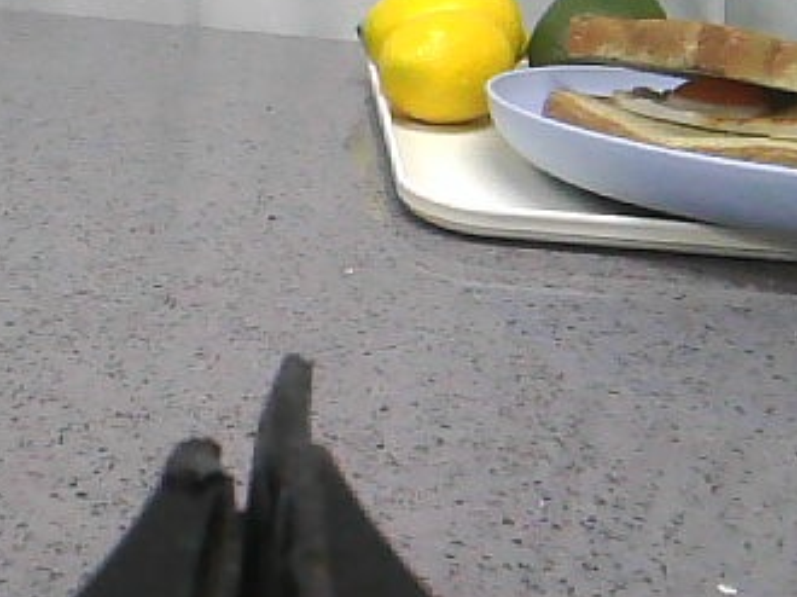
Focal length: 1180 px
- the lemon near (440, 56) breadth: 0.065 metres.
